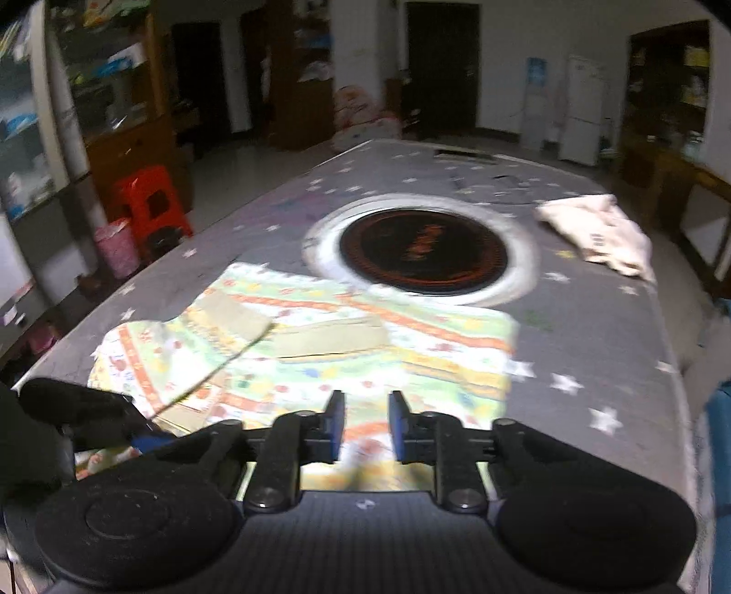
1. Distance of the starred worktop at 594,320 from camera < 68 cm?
yes
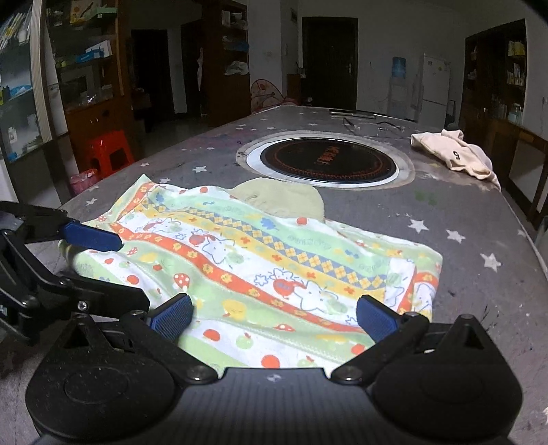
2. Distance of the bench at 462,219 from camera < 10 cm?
no
